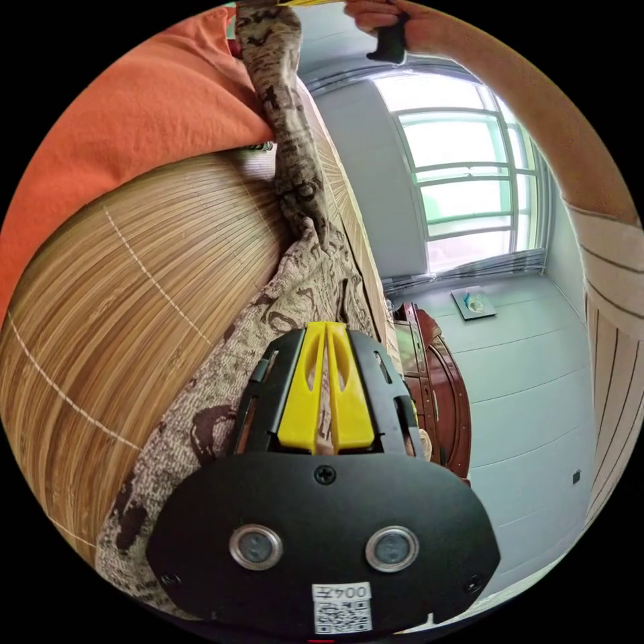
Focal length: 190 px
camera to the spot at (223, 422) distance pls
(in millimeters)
132
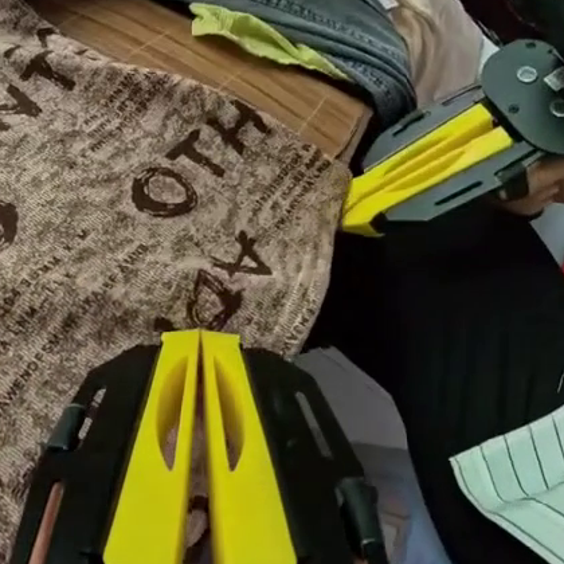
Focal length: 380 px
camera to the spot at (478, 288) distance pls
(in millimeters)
306
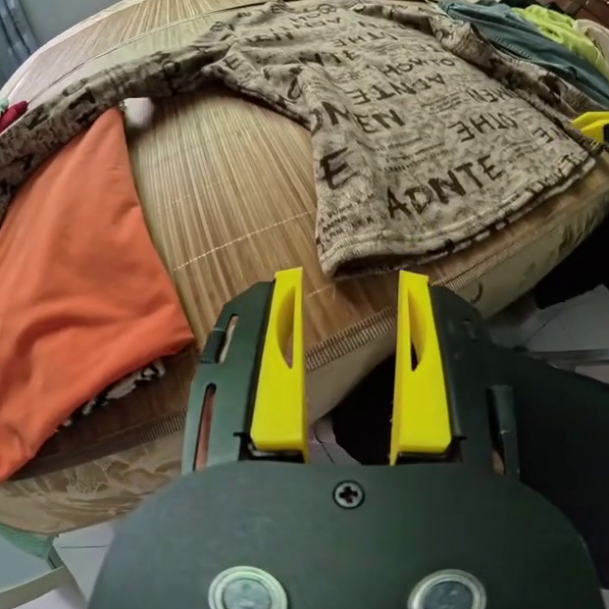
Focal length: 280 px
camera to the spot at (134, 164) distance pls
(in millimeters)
288
